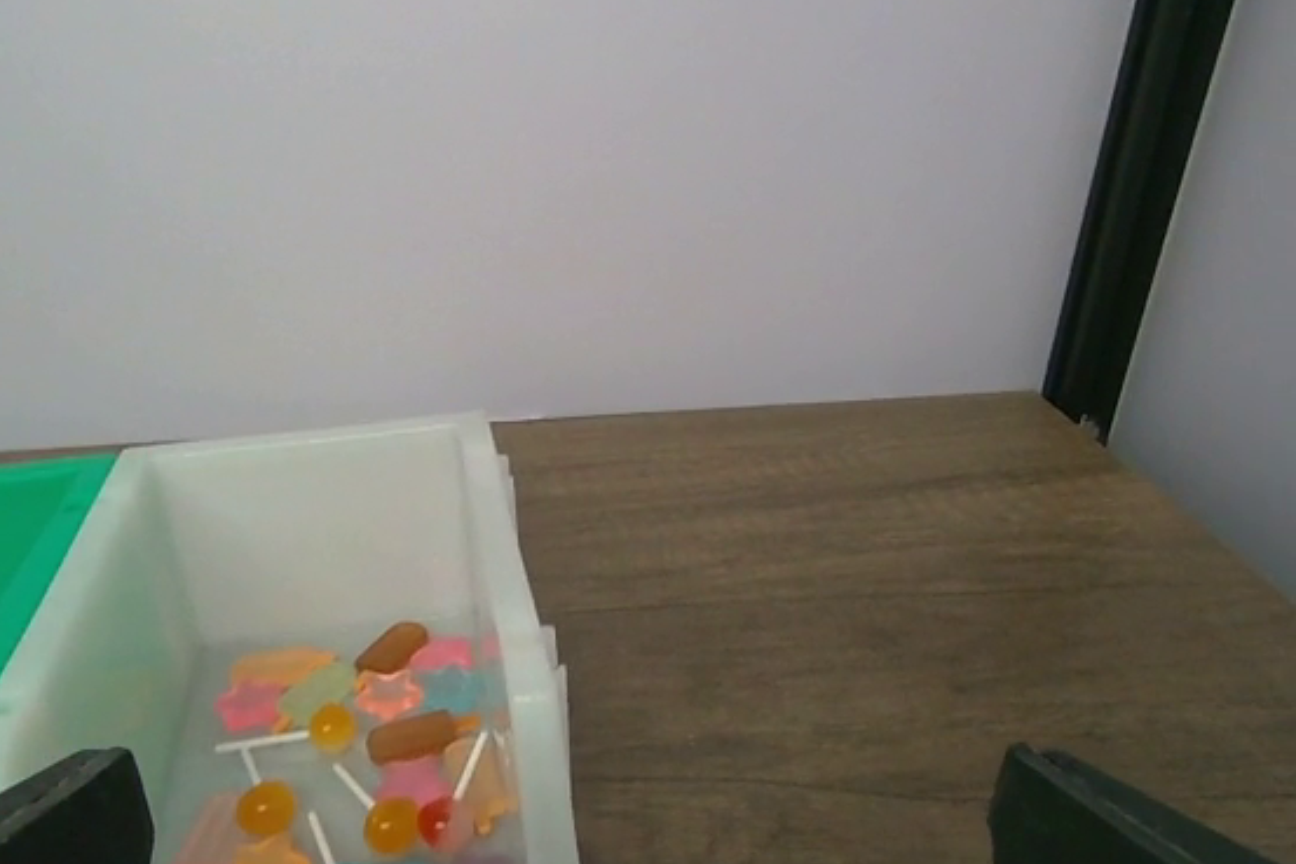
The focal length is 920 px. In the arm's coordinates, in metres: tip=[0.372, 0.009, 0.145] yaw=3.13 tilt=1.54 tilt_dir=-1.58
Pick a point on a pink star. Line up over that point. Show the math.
Pink star: at (251, 705)
Going straight down, the gripper lands: below the image
Offset right in the image: about -0.108 m
Offset up in the image: about 0.161 m
Image right, in the arm's axes = (cos(yaw), sin(yaw)) = (cos(3.13), sin(3.13)) = (-1.000, 0.012)
Image up, in the arm's axes = (-sin(yaw), cos(yaw)) = (-0.012, -1.000)
Move = offset right * image right + offset up * image up = -0.108 * (-1.000, 0.012) + 0.161 * (-0.012, -1.000) = (0.106, -0.162) m
Goal = tip + move = (0.372, 0.009) + (0.106, -0.162) = (0.478, -0.153) m
Length of the move = sqrt(0.106^2 + (-0.162)^2) = 0.194 m
Already lined up (within 0.02 m)? 0.194 >= 0.02, so no
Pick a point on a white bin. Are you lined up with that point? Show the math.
White bin: at (214, 549)
Going straight down, the gripper lands: below the image
Offset right in the image: about -0.123 m
Offset up in the image: about 0.196 m
Image right, in the arm's axes = (cos(yaw), sin(yaw)) = (cos(3.13), sin(3.13)) = (-1.000, 0.012)
Image up, in the arm's axes = (-sin(yaw), cos(yaw)) = (-0.012, -1.000)
Move = offset right * image right + offset up * image up = -0.123 * (-1.000, 0.012) + 0.196 * (-0.012, -1.000) = (0.121, -0.197) m
Goal = tip + move = (0.372, 0.009) + (0.121, -0.197) = (0.493, -0.188) m
Length of the move = sqrt(0.121^2 + (-0.197)^2) = 0.231 m
Lined up (within 0.02 m)? 0.231 >= 0.02, so no
